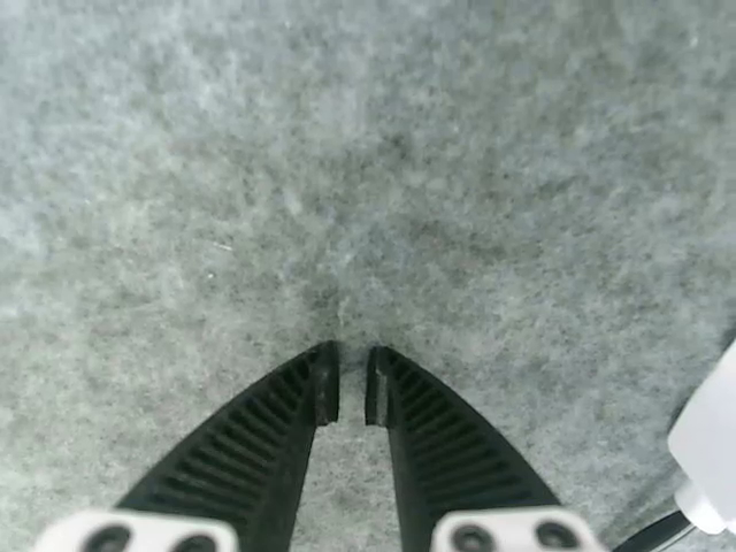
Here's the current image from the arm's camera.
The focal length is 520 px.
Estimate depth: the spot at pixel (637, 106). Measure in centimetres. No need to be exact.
10 centimetres
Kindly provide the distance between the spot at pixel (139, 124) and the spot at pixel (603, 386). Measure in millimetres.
117 millimetres
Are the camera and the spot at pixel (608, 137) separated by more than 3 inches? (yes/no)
Yes
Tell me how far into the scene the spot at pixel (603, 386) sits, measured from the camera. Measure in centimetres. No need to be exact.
12 centimetres
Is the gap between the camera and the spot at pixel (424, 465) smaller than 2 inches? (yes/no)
No
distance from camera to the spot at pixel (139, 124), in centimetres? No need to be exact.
10 centimetres
